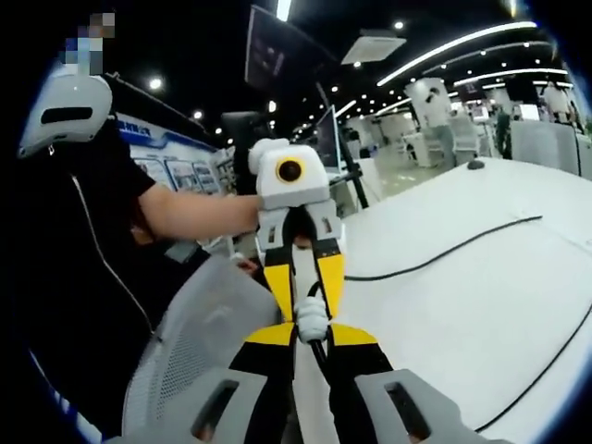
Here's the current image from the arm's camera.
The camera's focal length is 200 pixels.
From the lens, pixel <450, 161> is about 2.55 metres away.
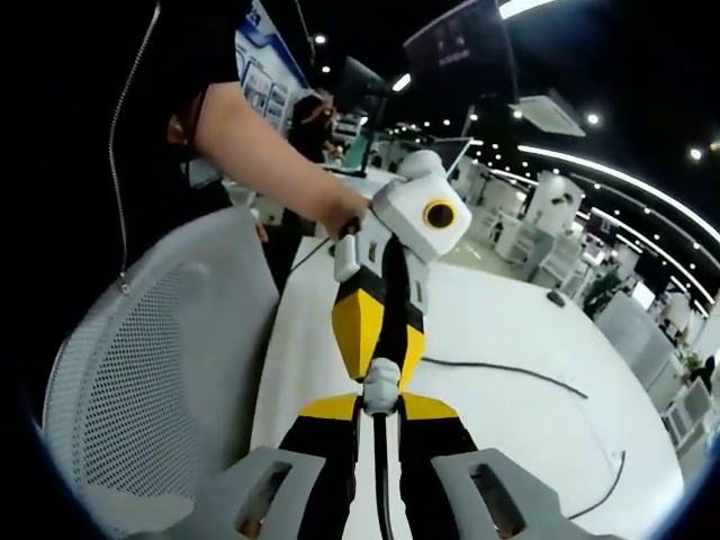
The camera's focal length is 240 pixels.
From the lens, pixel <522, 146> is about 3.78 metres away.
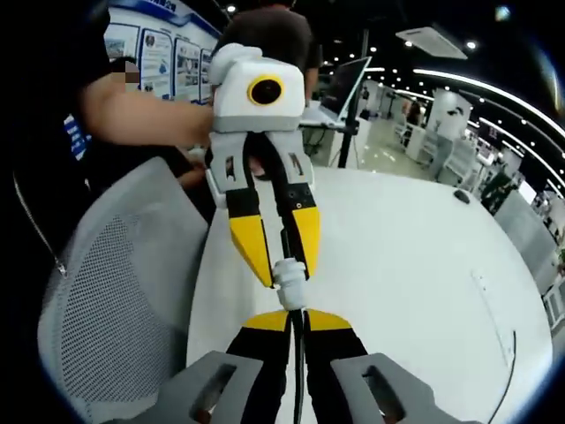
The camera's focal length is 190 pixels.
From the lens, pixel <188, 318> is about 0.21 metres away.
